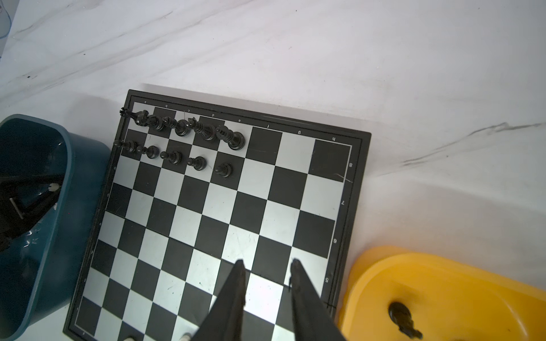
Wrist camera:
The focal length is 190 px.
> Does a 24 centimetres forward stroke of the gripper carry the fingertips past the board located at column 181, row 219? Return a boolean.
true
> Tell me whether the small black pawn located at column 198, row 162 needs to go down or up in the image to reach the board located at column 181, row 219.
down
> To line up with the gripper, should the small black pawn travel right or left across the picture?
right
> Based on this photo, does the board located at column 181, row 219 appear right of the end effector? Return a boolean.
false
